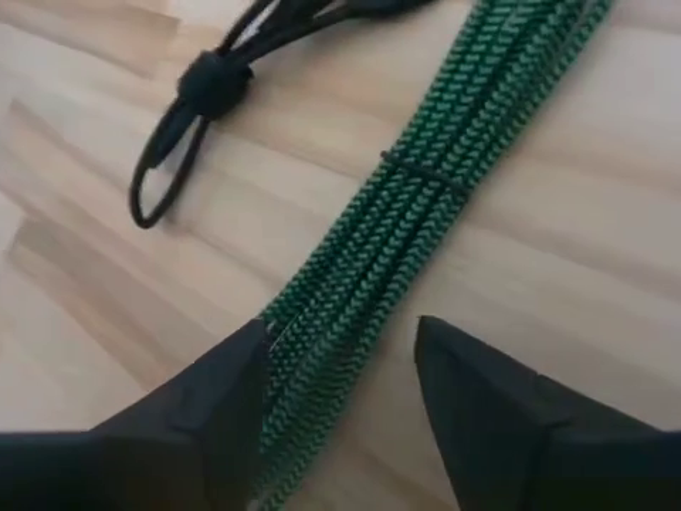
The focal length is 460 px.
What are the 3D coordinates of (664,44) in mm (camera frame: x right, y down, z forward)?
(76, -49, 113)

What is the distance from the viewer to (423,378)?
10.2 cm

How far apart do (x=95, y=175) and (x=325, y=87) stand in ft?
0.322

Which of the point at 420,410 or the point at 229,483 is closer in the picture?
the point at 229,483

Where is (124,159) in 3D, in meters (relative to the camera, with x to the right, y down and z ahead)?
(-0.083, -0.037, 0.169)

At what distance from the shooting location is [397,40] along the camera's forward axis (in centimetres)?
13.8

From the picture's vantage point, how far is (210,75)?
0.472ft

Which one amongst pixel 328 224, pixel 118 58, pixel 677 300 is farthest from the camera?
pixel 118 58

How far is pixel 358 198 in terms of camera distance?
12.0cm

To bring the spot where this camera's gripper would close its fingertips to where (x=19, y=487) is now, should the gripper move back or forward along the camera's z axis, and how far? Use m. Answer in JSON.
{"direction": "back", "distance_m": 0.076}

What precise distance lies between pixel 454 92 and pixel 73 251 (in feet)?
0.480

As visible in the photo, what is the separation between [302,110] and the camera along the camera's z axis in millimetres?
145

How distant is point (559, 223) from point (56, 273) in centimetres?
17.2

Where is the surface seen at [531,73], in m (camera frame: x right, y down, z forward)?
(0.045, -0.043, 0.112)

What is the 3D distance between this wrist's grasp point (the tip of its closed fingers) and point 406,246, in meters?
0.026

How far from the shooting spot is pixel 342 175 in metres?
0.135

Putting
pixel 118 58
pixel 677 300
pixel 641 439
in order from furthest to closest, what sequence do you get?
pixel 118 58
pixel 677 300
pixel 641 439

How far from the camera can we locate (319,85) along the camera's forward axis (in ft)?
0.475

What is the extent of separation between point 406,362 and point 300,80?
9.4cm

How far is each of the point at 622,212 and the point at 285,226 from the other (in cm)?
8.5

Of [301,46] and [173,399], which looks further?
[301,46]

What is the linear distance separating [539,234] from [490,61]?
43 millimetres

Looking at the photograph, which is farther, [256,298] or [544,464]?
[256,298]

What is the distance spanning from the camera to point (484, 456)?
0.255 feet

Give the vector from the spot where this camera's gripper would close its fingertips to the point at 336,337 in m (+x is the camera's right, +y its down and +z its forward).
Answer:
(-0.003, 0.001, 0.004)

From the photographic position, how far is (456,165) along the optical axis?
113 millimetres

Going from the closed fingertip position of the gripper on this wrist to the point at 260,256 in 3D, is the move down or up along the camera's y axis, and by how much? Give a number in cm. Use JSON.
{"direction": "up", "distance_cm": 1.9}
